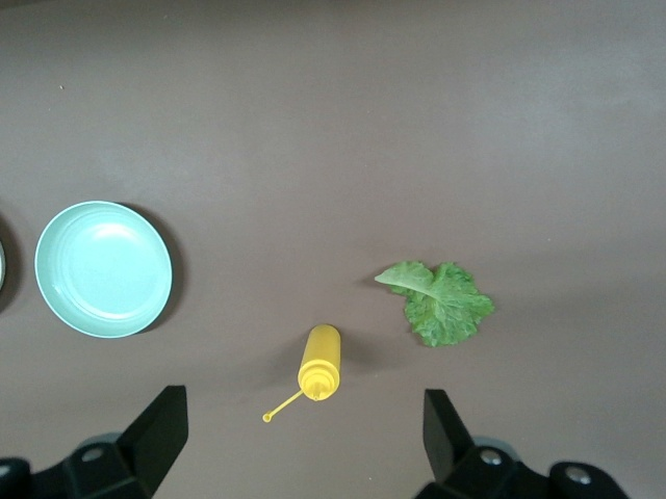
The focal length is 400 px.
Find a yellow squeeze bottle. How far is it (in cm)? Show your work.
Location: (321, 362)
Edge pixels: (298, 373), (333, 393)
Apparent span = sqrt((333 - 298)**2 + (393 - 373)**2) = 40 px
True span ~ 4.6 cm
Distance = focal length * true span / apparent span = 400 * 4.6 / 40 = 46.0 cm
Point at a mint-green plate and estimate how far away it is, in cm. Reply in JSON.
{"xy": [104, 267], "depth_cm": 58.6}
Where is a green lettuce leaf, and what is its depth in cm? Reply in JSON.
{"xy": [443, 303], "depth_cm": 55.9}
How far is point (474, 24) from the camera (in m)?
0.526
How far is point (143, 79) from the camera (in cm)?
55.2
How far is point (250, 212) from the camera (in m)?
0.572
